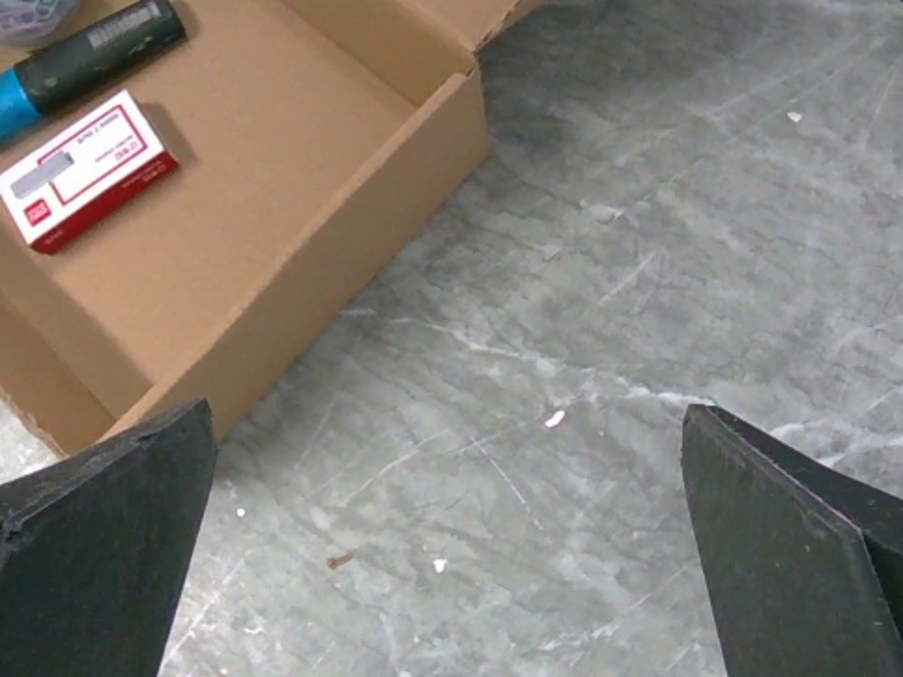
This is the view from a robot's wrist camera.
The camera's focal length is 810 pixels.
Operator: To pick up the small red-and-white box, how wide is it across (centimetres)? A rough figure will do.
Robot: 4 cm.
Operator: What is the distance between the camera and the small red-and-white box (centimetres)? A rough figure will do.
Robot: 34 cm.
Operator: Can you estimate how long the small red-and-white box is (centimetres)? A rough figure will do.
Robot: 7 cm.
